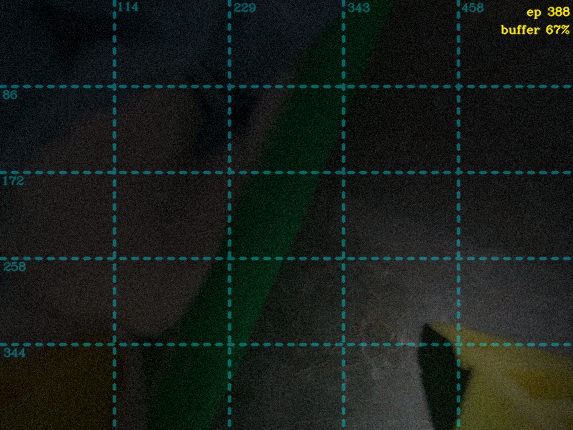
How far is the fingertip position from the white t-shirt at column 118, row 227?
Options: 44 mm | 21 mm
44 mm
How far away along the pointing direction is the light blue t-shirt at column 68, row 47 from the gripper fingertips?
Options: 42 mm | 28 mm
28 mm
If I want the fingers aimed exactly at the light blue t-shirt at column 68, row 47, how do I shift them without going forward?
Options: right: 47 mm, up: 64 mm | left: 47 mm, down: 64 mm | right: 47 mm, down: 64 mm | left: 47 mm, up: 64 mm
left: 47 mm, up: 64 mm
